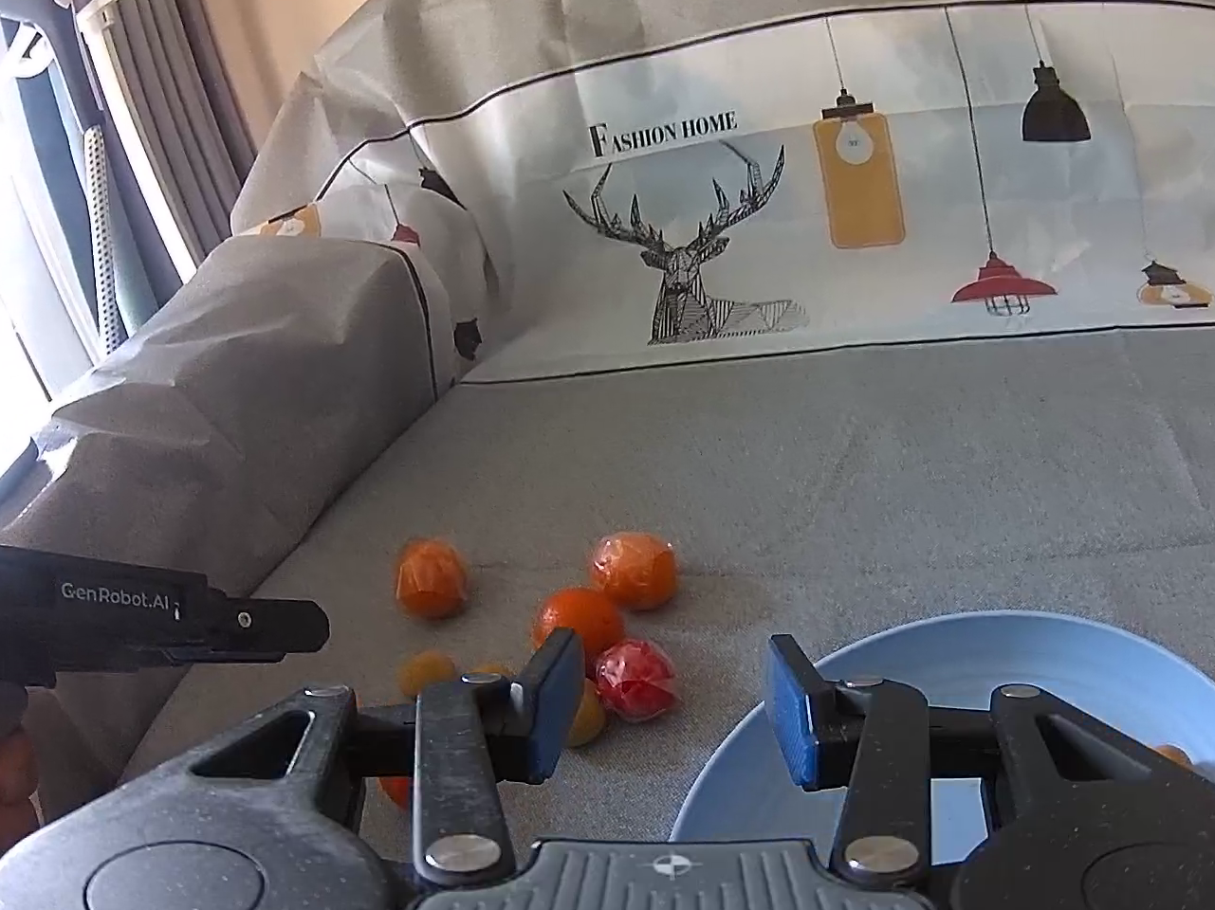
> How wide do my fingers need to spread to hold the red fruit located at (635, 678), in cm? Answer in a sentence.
The red fruit located at (635, 678) is approximately 3.0 cm in width.
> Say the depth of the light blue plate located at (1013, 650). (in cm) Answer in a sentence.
The light blue plate located at (1013, 650) is at a depth of 22.9 cm.
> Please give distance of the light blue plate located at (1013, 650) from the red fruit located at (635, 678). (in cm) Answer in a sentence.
The distance separating the light blue plate located at (1013, 650) and the red fruit located at (635, 678) is roughly 13.9 cm.
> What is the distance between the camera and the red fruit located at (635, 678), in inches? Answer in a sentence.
The camera sees the red fruit located at (635, 678) at a depth of 10.2 in.
